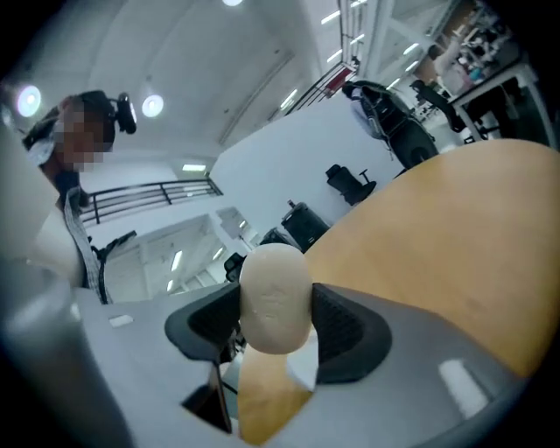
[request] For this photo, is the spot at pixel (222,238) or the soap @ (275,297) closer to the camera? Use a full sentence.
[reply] Comparing the spot at pixel (222,238) and the soap @ (275,297), the smaller distance from the camera belongs to the soap @ (275,297).
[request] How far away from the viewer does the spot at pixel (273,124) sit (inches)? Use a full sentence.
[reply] Along the camera's viewing axis, the spot at pixel (273,124) is 93.3 inches out.
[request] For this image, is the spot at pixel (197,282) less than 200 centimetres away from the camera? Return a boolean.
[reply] False
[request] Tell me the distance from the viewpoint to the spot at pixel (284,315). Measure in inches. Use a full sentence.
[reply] The range from the camera to the spot at pixel (284,315) is 3.3 inches.
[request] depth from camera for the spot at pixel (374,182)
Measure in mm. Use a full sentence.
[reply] The spot at pixel (374,182) lies at roughly 1740 millimetres from the camera.
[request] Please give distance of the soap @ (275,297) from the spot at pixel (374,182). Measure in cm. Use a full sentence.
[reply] The straight-line distance between the soap @ (275,297) and the spot at pixel (374,182) is 229.9 centimetres.
